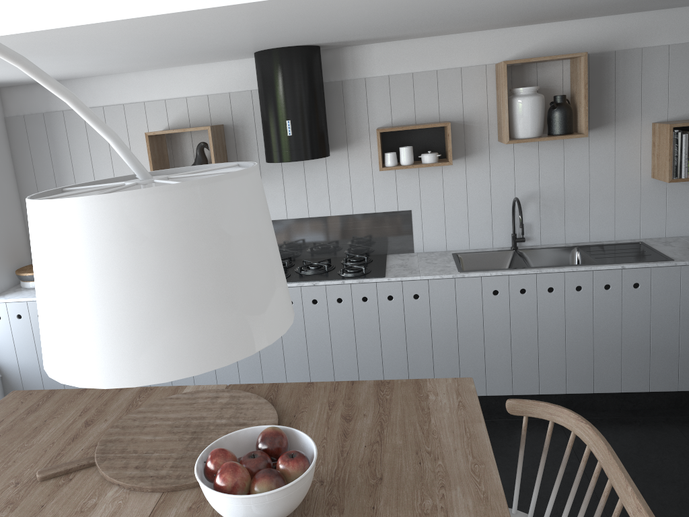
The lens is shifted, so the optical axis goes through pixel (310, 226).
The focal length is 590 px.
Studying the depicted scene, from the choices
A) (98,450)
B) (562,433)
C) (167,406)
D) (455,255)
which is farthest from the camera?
(455,255)

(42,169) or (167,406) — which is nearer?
(167,406)

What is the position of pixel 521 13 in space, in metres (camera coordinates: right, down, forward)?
(1.09, -1.10, 3.06)

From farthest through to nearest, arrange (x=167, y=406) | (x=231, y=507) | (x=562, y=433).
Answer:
1. (x=562, y=433)
2. (x=167, y=406)
3. (x=231, y=507)

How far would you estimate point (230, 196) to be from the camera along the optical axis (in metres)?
0.94

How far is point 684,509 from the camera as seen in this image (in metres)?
2.66

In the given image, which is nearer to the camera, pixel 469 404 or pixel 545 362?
pixel 469 404

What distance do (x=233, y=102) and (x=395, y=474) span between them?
2918mm

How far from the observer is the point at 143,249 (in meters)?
0.87

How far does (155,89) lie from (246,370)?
200cm

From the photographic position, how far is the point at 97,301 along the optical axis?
0.88 m

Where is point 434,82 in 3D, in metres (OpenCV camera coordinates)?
(0.80, -0.92, 3.81)

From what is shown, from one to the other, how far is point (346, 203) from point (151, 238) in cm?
322

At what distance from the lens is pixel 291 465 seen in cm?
149

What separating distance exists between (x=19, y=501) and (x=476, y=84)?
3.27m

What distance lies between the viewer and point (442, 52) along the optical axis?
3.78 m

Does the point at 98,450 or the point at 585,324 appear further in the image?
the point at 585,324

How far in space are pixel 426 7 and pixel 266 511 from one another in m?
2.07

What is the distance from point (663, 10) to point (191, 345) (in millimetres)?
3806

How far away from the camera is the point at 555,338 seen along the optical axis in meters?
3.47

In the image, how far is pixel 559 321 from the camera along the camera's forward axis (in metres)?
3.44

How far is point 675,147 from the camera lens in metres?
3.48

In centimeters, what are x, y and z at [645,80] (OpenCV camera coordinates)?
(205, -89, 364)
